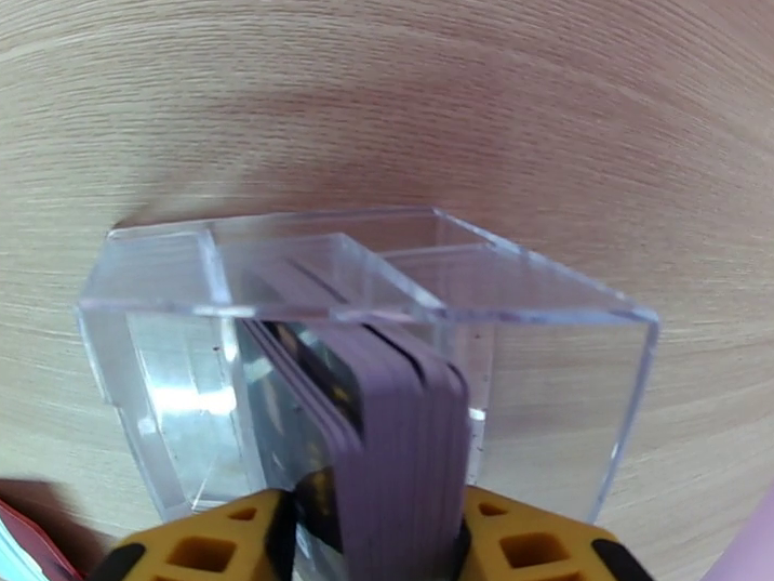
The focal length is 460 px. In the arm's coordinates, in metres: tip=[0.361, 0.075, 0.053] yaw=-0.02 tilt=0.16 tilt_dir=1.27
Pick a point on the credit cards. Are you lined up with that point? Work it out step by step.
Credit cards: pixel (395, 407)
Where the gripper would land: (376, 507)
Gap right in the picture ≈ 0.002 m
Gap up in the picture ≈ 0.040 m
Picture right, in the arm's axes = (cos(yaw), sin(yaw)) = (cos(-0.02), sin(-0.02)) = (1.000, -0.020)
Picture up, in the arm's axes = (-sin(yaw), cos(yaw)) = (0.020, 1.000)
Move = gap right · picture right + gap up · picture up = 0.002 · (1.000, -0.020) + 0.040 · (0.020, 1.000) = (0.003, 0.040) m
Goal = tip + move = (0.361, 0.075) + (0.003, 0.040) = (0.364, 0.115) m
Length of the move = √(0.003² + 0.040²) = 0.040 m
Lined up (within 0.02 m)? 0.040 ≥ 0.02, so no
